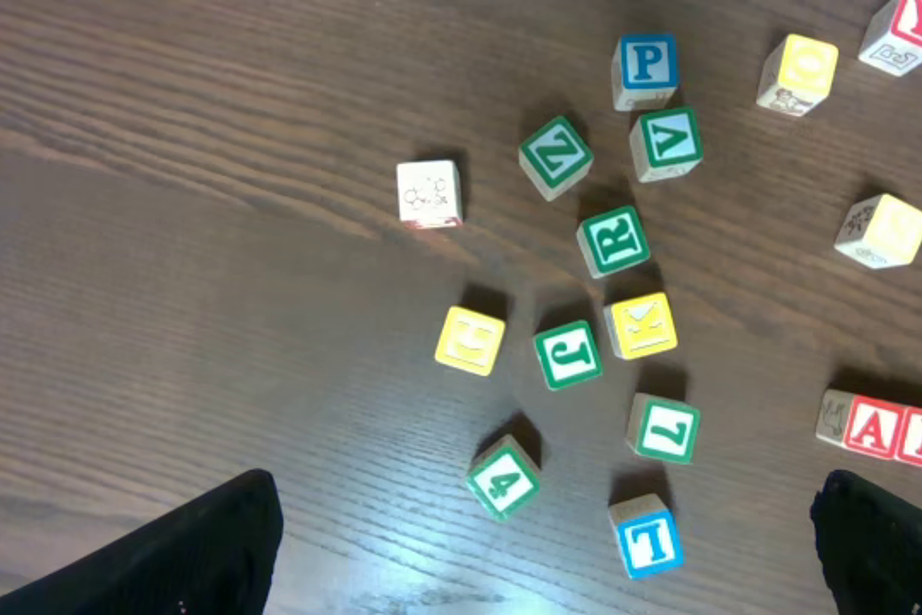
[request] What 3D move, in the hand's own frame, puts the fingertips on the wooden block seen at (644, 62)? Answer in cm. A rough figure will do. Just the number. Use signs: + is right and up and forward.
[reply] (5, 6, 25)
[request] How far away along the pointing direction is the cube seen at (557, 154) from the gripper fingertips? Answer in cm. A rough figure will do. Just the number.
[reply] 23
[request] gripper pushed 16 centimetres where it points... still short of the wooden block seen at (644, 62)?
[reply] Yes.
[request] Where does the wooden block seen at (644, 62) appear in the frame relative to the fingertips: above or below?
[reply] Above.
